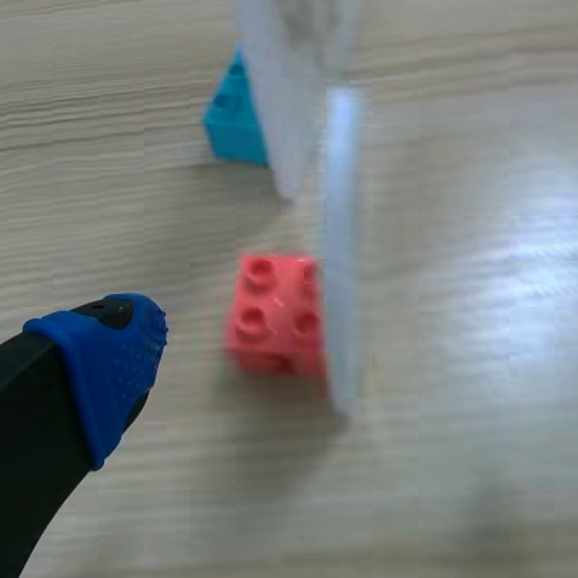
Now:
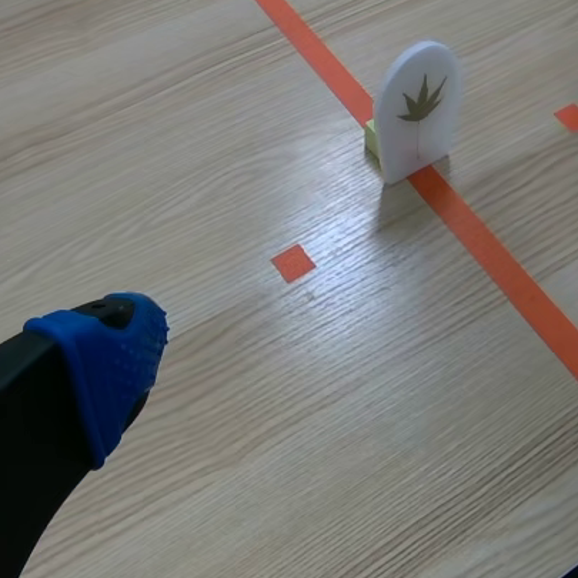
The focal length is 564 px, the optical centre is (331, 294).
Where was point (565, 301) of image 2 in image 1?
out of view
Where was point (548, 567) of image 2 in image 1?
out of view
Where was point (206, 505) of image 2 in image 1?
out of view
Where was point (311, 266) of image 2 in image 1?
out of view
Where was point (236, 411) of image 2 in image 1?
out of view
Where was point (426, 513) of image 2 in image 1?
out of view
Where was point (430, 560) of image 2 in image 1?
out of view
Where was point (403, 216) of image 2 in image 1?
out of view
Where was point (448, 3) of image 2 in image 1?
out of view
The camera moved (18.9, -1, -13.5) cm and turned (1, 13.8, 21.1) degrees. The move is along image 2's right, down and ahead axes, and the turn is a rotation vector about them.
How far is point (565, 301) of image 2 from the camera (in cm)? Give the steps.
In image 1: out of view, so can't triangulate
Estimated depth ~ 31.8 cm
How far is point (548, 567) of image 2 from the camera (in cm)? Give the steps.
In image 1: out of view, so can't triangulate
Estimated depth ~ 26.1 cm
